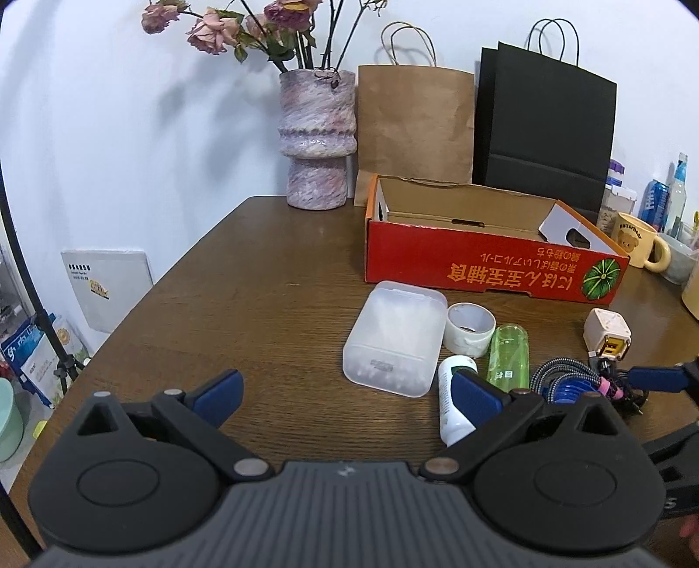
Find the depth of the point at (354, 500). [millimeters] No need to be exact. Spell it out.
fifty millimetres
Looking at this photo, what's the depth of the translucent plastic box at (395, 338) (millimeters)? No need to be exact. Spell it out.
two hundred fifteen millimetres
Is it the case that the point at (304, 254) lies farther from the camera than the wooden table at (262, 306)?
yes
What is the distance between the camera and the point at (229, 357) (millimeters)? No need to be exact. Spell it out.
two hundred forty-nine millimetres
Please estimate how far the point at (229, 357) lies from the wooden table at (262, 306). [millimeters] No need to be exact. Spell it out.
seventy-three millimetres
